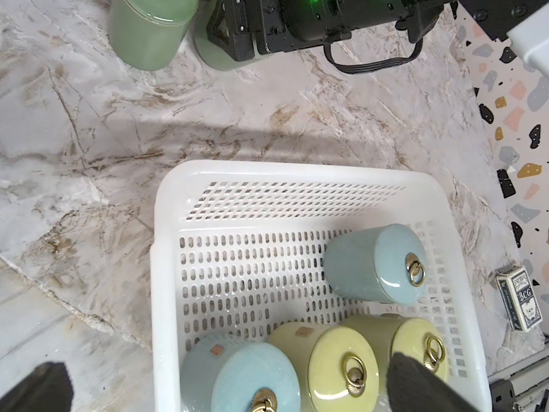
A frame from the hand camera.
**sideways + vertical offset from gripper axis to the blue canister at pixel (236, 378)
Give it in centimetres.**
0.5 centimetres right, then 14.5 centimetres down

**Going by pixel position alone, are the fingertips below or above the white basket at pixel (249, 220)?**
below

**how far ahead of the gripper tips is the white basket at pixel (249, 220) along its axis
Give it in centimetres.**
approx. 25.7 centimetres

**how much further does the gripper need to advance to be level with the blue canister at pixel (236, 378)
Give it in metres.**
approx. 0.101 metres

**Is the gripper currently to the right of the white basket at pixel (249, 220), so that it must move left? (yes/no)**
no

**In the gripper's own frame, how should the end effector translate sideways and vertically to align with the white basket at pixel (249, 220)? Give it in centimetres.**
2.3 centimetres right, then 11.2 centimetres down

